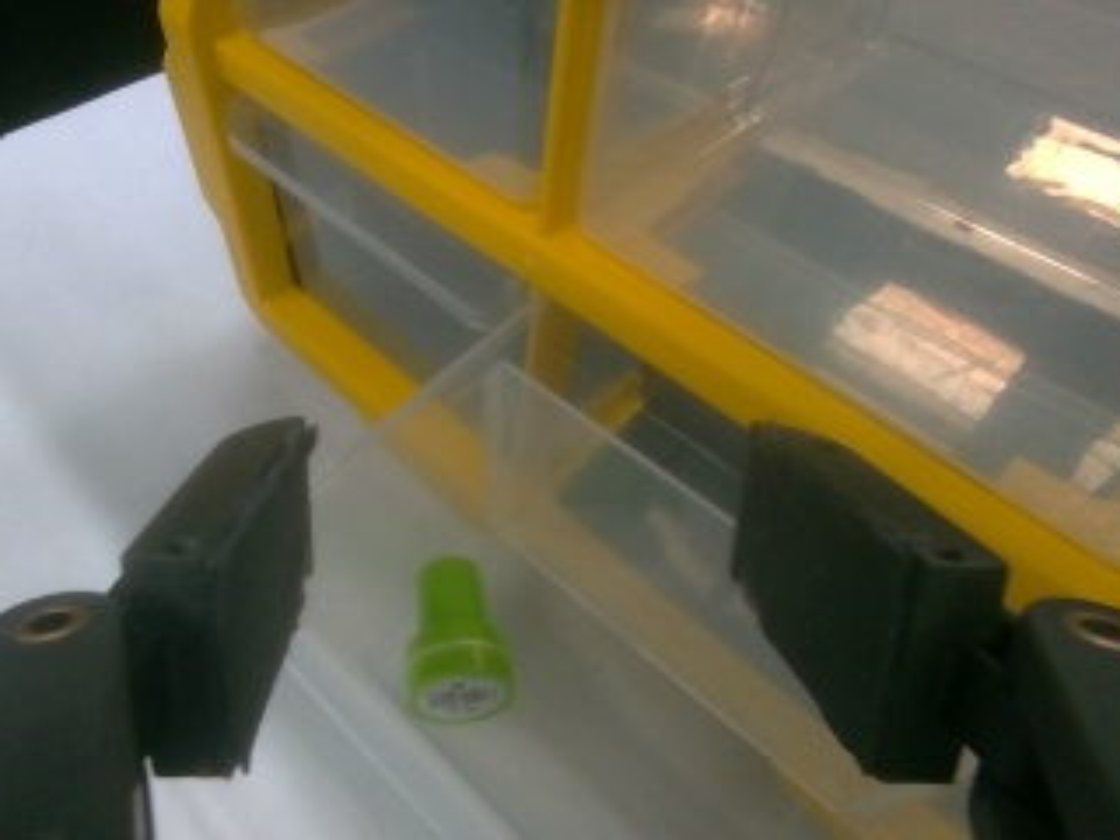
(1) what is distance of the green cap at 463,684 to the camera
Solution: I'd estimate 0.183 m.
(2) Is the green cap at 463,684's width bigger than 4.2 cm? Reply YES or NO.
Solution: NO
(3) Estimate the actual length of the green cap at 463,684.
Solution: About 0.042 m.
